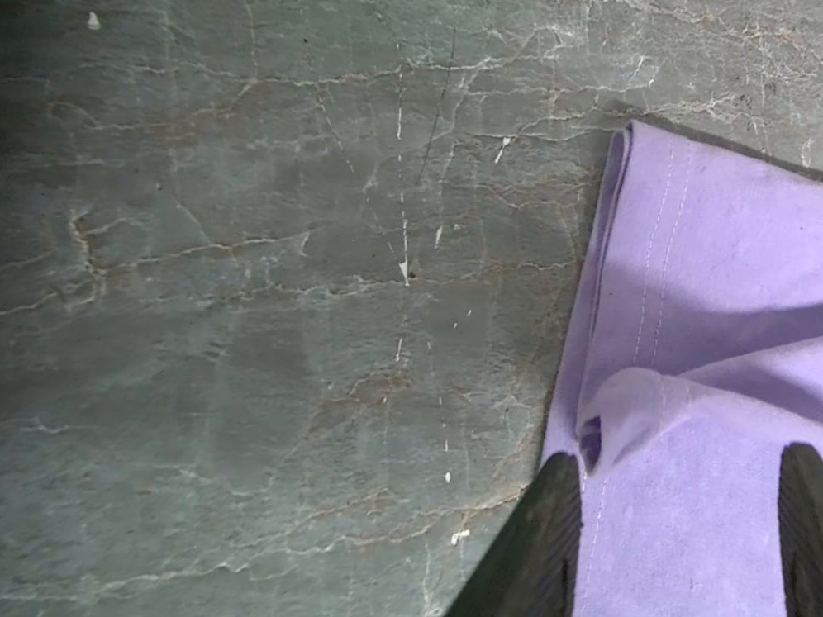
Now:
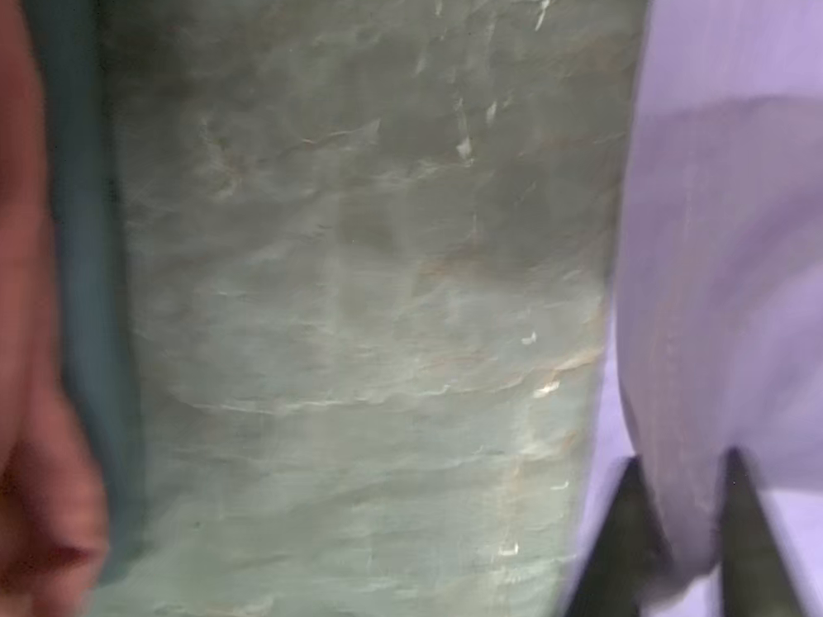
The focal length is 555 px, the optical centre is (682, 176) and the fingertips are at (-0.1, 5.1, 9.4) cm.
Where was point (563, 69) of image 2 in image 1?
[515, 200]
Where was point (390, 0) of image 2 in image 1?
[349, 117]
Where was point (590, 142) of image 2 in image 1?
[534, 270]
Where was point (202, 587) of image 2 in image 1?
out of view
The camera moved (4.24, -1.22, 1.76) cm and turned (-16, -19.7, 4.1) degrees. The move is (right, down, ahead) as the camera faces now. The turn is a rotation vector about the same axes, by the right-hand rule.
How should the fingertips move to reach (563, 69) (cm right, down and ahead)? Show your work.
Match in image 1: (515, 200)
Lens distortion: small
Corrected for the turn = (515, 200) rotated by (16, 19.7, -4.1) degrees = (707, 48)
Disparity in x = 707 - 563 = 144 px
Pixels from centre = 707 - 682 = 25 px
Depth = (focal length * move right - pixels from centre * move ahead) / disparity = (555 * 4.24 - 25 * 1.76) / 144 = (2353.2 - 44) / 144 = 2309.2 / 144 = 16.0 cm
Right of the camera ~ -3.5 cm
Down from the camera ~ -2.9 cm
From the fingertips = (right, down, depth) - fingertips = (-3.5, -2.9, 16.0) - (-0.1, 5.1, 9.4) = (-3.4, -8.0, 6.6) cm
Between the fingers? no
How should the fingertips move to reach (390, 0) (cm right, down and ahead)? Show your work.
Match in image 1: (349, 117)
Lens distortion: small
Corrected for the turn = (349, 117) rotated by (16, 19.7, -4.1) degrees = (552, -14)
Disparity in x = 552 - 390 = 162 px
Pixels from centre = 552 - 682 = -130 px
Depth = (focal length * move right - pixels from centre * move ahead) / disparity = (555 * 4.24 - (-130) * 1.76) / 162 = (2353.2 - (-228.8)) / 162 = 2582 / 162 = 15.9 cm
Right of the camera ~ -8.4 cm
Down from the camera ~ -4.7 cm
From the fingertips = (right, down, depth) - fingertips = (-8.4, -4.7, 15.9) - (-0.1, 5.1, 9.4) = (-8.3, -9.8, 6.5) cm
Between the fingers? no
